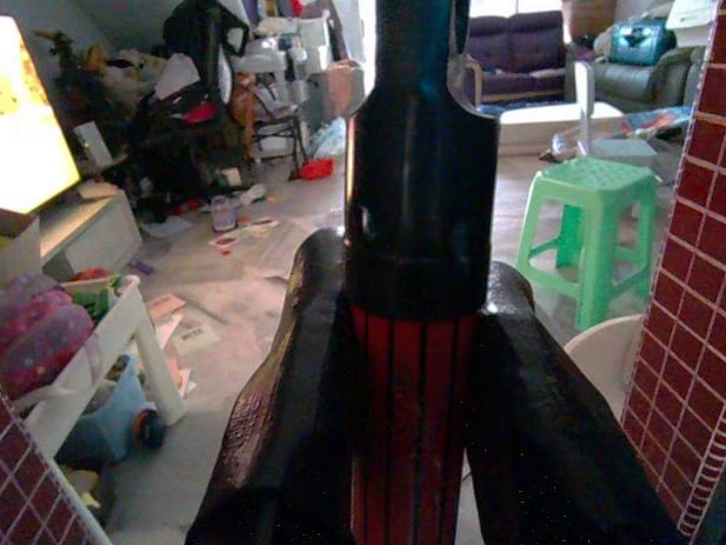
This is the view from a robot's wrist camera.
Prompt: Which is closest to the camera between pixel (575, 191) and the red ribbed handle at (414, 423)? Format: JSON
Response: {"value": "red ribbed handle at (414, 423)"}

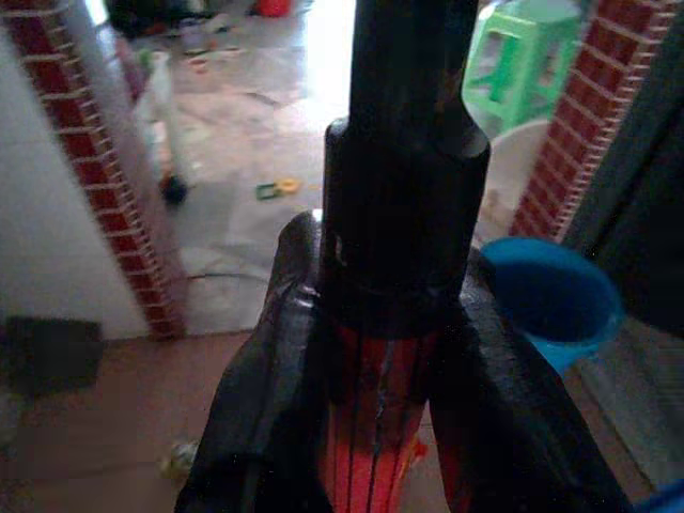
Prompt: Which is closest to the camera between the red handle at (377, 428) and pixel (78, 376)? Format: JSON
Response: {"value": "red handle at (377, 428)"}

